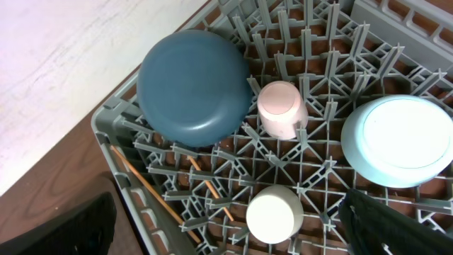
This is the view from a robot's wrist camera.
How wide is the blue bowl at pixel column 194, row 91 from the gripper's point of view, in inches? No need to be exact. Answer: Maybe 7 inches.
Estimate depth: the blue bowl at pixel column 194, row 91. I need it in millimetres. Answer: Depth: 352 millimetres.
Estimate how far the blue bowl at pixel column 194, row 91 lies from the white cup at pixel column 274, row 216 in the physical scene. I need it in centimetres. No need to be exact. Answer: It's about 21 centimetres.
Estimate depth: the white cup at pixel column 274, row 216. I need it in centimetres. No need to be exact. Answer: I'd say 27 centimetres.
